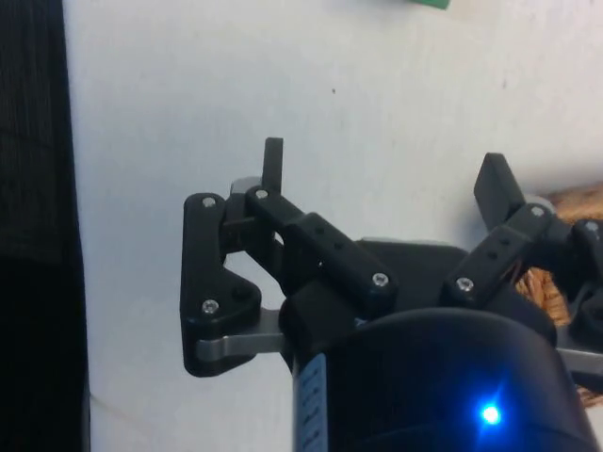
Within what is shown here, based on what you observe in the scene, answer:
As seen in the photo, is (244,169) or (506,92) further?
(244,169)

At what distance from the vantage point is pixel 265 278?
1.566ft

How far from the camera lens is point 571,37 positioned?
37.0 cm

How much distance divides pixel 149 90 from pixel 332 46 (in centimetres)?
12.9

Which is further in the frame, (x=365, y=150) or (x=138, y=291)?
(x=138, y=291)

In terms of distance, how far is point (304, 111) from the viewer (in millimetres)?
401

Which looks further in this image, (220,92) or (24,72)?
(24,72)

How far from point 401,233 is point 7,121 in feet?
3.373

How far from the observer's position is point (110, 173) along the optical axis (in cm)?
43.1

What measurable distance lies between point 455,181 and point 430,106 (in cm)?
6.2

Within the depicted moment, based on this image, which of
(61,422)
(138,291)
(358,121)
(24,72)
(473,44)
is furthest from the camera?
(24,72)

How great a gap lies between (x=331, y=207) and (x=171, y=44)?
16.2 cm

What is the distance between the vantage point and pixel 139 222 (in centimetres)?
45.2

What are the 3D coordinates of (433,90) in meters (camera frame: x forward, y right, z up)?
(0.390, 0.088, 0.099)

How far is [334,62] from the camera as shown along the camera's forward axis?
0.383m

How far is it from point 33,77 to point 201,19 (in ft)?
2.904

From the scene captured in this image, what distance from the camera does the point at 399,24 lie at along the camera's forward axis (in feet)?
1.210

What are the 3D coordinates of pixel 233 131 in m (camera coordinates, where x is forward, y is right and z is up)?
(0.410, -0.050, 0.075)

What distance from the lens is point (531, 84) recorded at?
38.6 centimetres

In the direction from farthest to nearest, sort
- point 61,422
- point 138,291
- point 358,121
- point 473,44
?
1. point 61,422
2. point 138,291
3. point 358,121
4. point 473,44

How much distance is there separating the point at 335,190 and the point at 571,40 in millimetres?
184

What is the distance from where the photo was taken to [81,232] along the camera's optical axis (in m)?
0.460

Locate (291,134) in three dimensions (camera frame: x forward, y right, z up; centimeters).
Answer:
(41.0, -0.9, 7.3)
